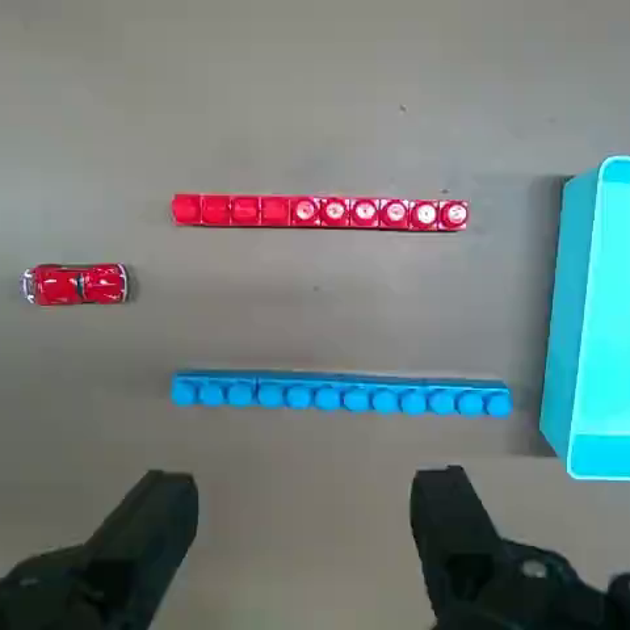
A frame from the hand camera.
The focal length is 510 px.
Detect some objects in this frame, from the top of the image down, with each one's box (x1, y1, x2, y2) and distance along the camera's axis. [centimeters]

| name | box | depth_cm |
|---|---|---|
| red toy brick bar | [171, 193, 469, 231] | 53.3 |
| red toy car | [21, 264, 129, 306] | 54.9 |
| blue toy brick bar | [171, 370, 512, 417] | 55.2 |

